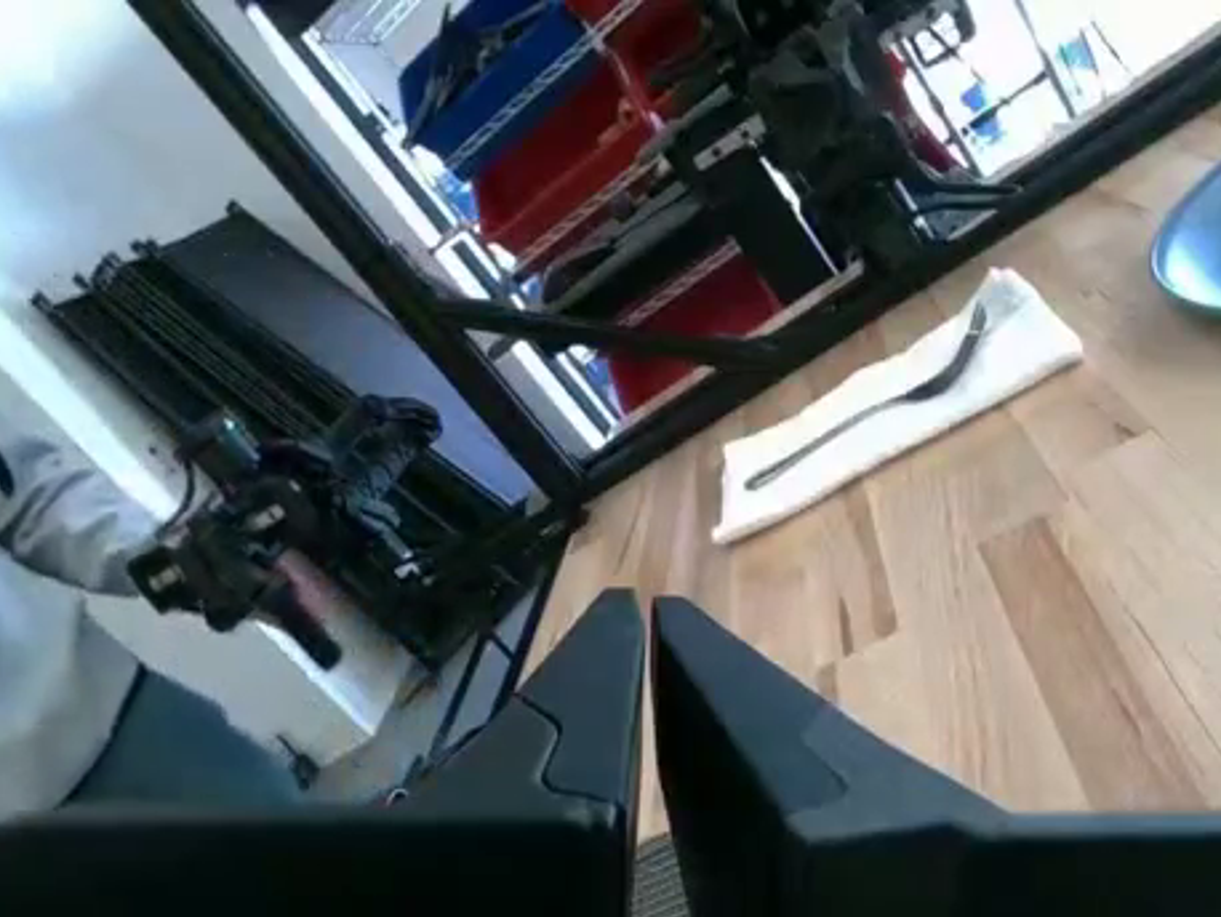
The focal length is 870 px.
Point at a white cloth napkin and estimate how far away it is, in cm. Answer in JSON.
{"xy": [1030, 345], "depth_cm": 48.7}
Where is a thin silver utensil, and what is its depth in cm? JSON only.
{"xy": [942, 382], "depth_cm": 52.3}
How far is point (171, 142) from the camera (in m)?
3.146
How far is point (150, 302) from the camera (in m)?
2.785
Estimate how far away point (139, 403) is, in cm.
261.1
